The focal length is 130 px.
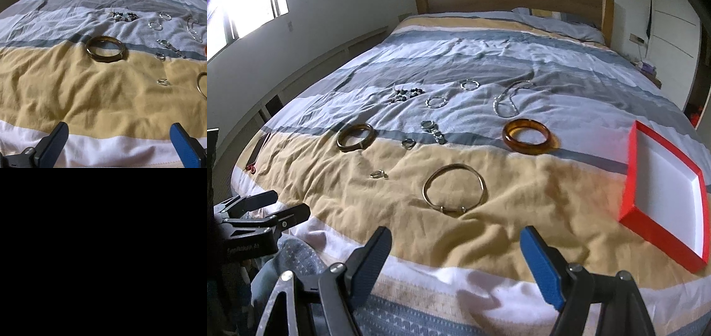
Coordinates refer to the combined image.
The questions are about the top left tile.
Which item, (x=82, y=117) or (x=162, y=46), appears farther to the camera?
(x=162, y=46)

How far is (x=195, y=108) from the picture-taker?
0.515 ft

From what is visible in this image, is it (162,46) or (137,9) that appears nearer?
(162,46)

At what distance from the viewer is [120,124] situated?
0.163m

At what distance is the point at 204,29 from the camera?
0.331m

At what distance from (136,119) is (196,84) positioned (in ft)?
0.443

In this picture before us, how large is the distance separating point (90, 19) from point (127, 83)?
8.80 inches

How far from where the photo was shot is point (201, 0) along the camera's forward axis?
638mm

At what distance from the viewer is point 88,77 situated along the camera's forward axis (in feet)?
0.675

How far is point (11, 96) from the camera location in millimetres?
201

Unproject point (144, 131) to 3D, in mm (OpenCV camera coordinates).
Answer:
(51, 61, 155)

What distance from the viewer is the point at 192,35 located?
29.9 cm

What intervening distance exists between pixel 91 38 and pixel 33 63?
12.9cm

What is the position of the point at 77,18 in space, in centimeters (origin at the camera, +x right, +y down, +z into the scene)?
(-7.7, -17.8, 32.8)

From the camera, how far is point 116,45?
0.260 meters

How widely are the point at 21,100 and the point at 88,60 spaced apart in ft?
0.459

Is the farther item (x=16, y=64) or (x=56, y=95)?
(x=16, y=64)

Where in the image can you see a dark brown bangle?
(105, 49)
